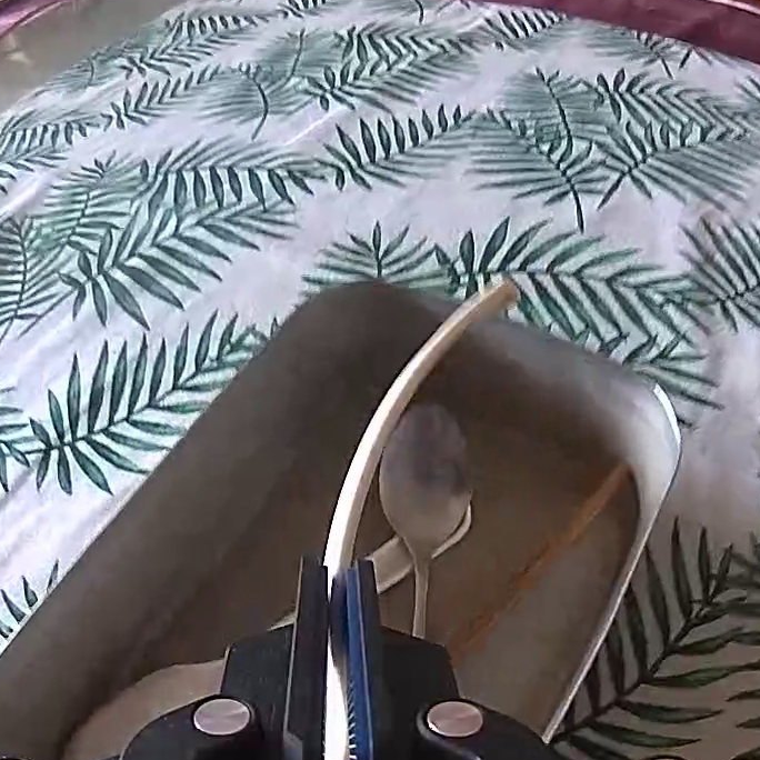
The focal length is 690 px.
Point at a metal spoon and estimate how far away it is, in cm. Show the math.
Location: (427, 495)
Edge pixels: (390, 524), (463, 515)
Apparent span = √((463 - 390)² + (524 - 515)²) = 74 px
Real span ≈ 2.2 cm
Depth = focal length · real span / apparent span = 690 · 2.2 / 74 = 20.5 cm
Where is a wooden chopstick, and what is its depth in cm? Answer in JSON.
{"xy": [600, 499], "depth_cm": 20.6}
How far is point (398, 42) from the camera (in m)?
0.457
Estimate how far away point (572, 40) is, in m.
0.435
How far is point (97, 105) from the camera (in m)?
0.468
